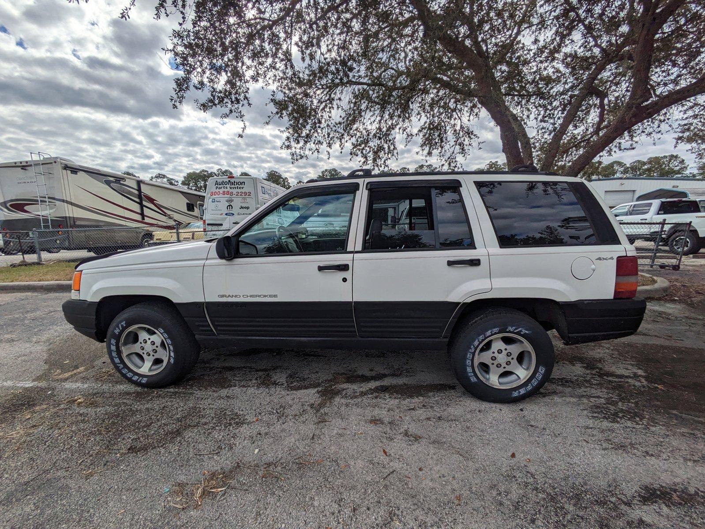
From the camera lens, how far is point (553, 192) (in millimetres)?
2615

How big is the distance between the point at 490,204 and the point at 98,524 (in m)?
3.31

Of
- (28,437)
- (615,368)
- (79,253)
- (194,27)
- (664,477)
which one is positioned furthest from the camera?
(79,253)

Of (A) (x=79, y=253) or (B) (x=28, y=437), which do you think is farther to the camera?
(A) (x=79, y=253)

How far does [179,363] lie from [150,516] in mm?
1386

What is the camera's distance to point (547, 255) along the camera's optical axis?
246 centimetres

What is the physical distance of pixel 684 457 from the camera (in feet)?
6.38

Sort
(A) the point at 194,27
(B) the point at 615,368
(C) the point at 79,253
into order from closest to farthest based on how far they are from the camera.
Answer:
(B) the point at 615,368 < (A) the point at 194,27 < (C) the point at 79,253

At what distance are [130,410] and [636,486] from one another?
143 inches

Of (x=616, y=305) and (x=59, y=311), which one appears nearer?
(x=616, y=305)

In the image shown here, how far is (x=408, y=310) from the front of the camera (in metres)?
2.58

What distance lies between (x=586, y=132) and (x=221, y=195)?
11345 millimetres

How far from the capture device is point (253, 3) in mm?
5082

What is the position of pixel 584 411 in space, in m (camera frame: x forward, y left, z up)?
(2.45, -1.89, -1.19)

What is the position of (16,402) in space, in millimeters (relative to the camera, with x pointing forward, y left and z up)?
(2693, 3008, -1233)

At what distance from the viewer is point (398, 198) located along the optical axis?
2.71 metres

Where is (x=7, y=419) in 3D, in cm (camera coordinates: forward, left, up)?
(244, 280, -126)

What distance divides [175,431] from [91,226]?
13.4m

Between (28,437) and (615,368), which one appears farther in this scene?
(615,368)

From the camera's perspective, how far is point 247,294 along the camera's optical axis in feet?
8.84

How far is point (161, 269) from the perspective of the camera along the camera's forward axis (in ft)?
9.07

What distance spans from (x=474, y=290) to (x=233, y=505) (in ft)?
7.12

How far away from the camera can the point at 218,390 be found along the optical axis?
2.83 meters
